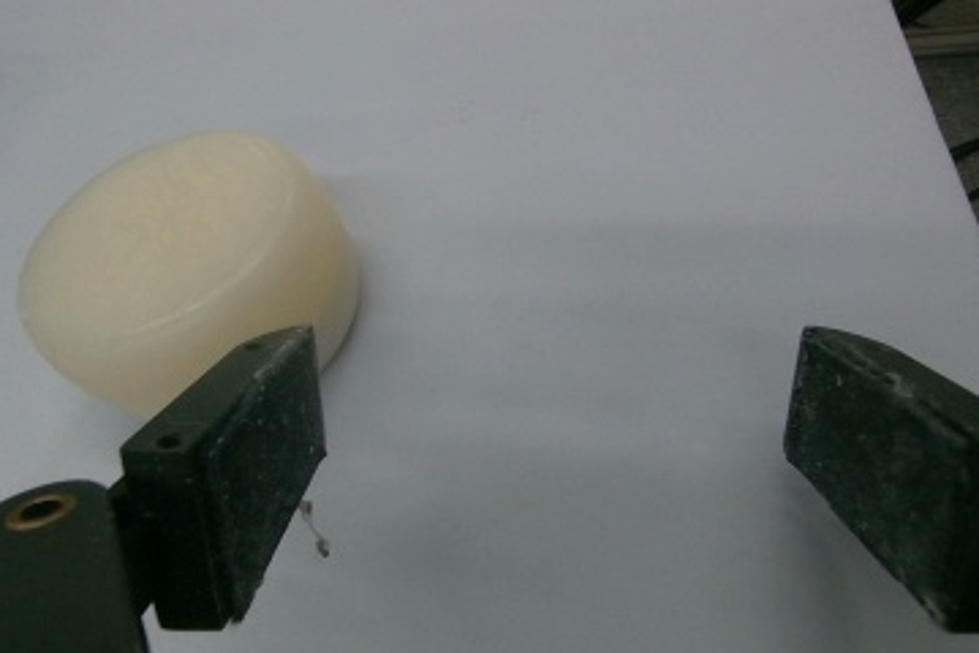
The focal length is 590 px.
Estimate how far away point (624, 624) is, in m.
0.096
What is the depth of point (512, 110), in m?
0.171
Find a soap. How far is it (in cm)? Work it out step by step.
Position in the image: (189, 268)
Edge pixels: (24, 316), (344, 228)
Size in the image = sqrt((344 - 24)^2 + (316 - 228)^2) = 332 px
Real size: about 6.4 cm
Depth = focal length * real size / size in the image = 590 * 6.4 / 332 = 11.4 cm
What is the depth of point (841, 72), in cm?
15.5
